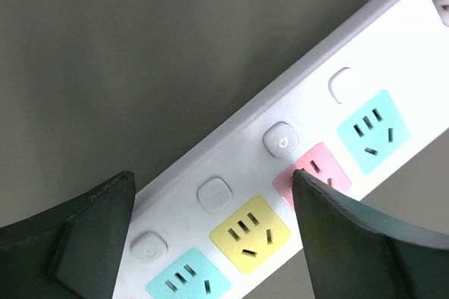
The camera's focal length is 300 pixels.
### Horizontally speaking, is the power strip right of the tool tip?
Yep.

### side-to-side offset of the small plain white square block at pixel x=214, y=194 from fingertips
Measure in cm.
Right: 0.1 centimeters.

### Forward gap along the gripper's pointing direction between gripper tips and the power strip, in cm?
2.2 centimeters.

